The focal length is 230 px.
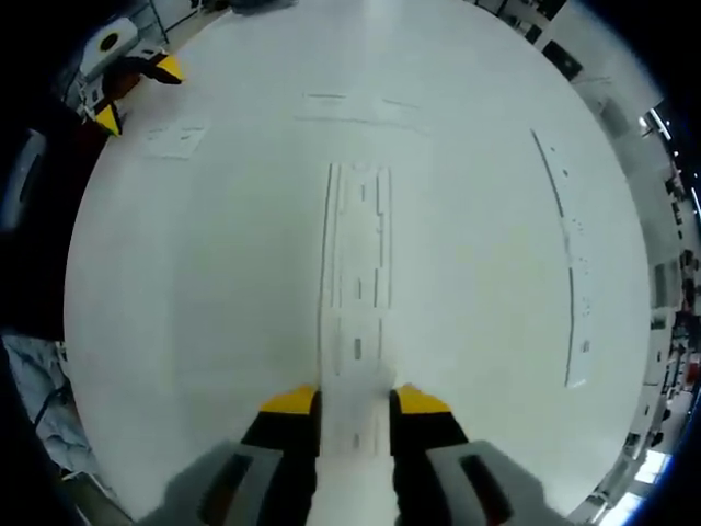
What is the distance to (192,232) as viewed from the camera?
0.431 feet

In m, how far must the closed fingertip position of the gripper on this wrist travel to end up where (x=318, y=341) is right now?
0.037

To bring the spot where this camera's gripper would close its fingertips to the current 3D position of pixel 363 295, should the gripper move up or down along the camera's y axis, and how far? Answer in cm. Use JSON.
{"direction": "up", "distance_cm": 4.6}

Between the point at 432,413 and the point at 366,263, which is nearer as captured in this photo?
the point at 432,413

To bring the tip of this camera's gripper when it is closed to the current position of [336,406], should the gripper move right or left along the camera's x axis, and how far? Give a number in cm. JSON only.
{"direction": "left", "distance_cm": 2.0}

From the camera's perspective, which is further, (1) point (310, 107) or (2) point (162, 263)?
(1) point (310, 107)

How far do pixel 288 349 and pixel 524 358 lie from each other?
0.179 meters

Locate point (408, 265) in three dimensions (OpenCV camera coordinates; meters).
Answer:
(0.034, -0.009, 0.141)

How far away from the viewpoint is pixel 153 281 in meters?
0.124

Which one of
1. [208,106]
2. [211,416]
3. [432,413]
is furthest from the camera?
[208,106]

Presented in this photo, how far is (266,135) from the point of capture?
145mm

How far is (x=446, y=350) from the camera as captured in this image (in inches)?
5.39

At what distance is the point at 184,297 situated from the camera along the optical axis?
0.126m

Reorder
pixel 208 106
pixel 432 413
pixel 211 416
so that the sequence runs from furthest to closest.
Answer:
pixel 208 106 > pixel 211 416 > pixel 432 413

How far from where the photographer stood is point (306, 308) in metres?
0.133

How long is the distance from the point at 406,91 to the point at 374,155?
101 mm

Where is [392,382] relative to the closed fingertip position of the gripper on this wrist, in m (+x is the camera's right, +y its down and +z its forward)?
(0.012, 0.005, -0.004)

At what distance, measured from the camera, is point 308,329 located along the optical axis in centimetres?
13.1

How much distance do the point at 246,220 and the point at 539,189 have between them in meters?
0.269

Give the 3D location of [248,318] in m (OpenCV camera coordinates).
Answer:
(-0.063, 0.024, 0.129)

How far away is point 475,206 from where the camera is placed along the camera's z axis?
0.153 m

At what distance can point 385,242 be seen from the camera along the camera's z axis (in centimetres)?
14.2

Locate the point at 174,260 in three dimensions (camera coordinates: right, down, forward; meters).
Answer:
(-0.126, -0.014, 0.128)

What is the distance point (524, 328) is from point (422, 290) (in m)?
0.099

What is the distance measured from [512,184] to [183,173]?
0.284 metres

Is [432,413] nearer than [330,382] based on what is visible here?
Yes

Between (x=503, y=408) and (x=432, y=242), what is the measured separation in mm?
145
